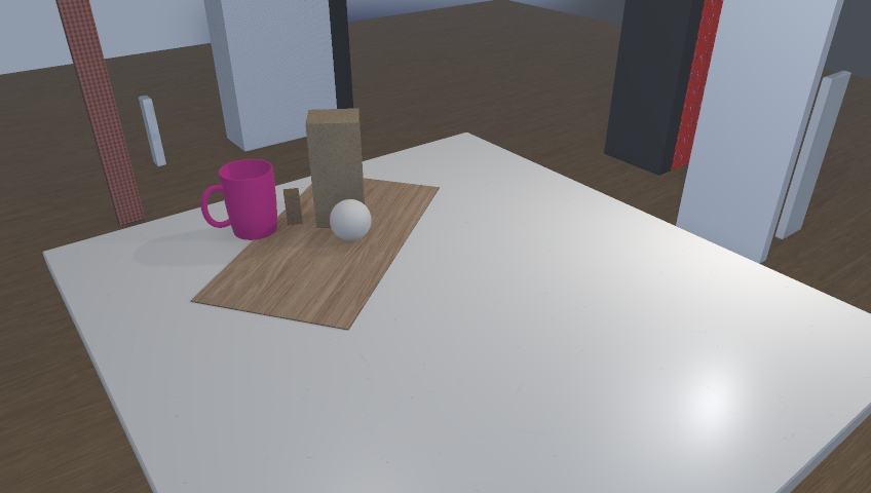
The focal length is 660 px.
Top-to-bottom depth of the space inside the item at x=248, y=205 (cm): 10.2
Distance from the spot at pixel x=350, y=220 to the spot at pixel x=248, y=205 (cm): 16.4
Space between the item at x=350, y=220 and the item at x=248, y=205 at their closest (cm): 9.4
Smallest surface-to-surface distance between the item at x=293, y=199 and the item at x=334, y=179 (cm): 2.4
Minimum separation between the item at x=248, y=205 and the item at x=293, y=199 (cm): 1.2
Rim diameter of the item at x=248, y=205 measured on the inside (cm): 7.8
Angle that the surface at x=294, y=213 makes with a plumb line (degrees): 0
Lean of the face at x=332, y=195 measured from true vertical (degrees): 0
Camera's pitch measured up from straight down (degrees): 59
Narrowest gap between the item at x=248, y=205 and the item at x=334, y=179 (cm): 6.0
